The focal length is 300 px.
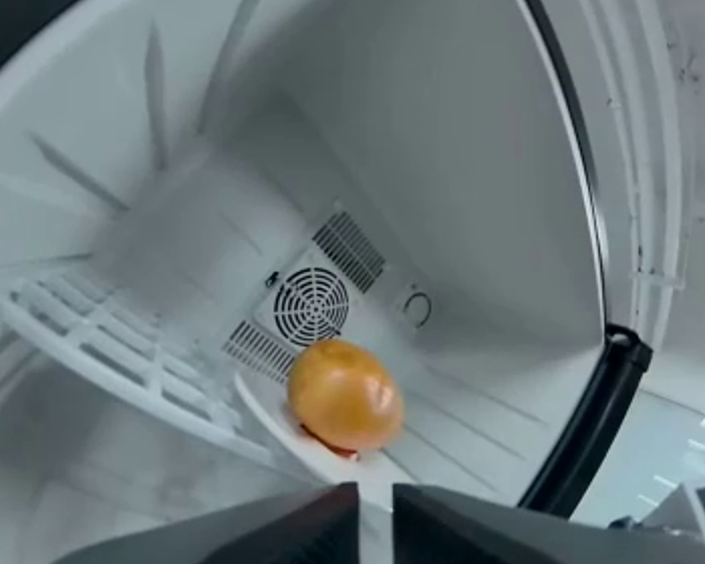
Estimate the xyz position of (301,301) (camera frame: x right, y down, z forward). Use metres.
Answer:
(-0.052, 0.019, 0.305)

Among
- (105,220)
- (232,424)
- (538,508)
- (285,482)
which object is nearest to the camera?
(232,424)

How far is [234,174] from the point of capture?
26.5cm

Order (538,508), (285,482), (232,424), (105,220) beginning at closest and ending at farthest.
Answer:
(232,424)
(105,220)
(538,508)
(285,482)

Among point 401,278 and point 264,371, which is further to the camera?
point 401,278

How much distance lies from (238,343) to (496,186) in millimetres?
264

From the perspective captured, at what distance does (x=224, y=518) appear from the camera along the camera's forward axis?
63mm

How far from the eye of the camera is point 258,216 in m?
0.28

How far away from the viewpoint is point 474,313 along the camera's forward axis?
0.38 m

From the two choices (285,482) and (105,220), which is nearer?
(105,220)

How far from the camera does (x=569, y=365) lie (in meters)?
0.27

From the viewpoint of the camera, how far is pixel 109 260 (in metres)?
0.21

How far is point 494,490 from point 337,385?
216 mm

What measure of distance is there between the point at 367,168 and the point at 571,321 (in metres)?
0.26

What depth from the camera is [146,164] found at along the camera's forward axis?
0.534ft

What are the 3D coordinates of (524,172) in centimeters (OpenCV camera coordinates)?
(11.7, -8.0, 19.2)

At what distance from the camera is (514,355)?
0.32 metres

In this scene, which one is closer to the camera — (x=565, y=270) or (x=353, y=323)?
(x=565, y=270)

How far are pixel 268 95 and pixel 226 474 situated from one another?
0.39m

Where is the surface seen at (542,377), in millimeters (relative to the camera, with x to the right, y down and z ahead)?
(204, 98, 276)

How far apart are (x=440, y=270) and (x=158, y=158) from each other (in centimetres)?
30.5

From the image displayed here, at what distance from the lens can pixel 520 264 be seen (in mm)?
263

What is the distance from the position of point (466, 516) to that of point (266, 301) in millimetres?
259
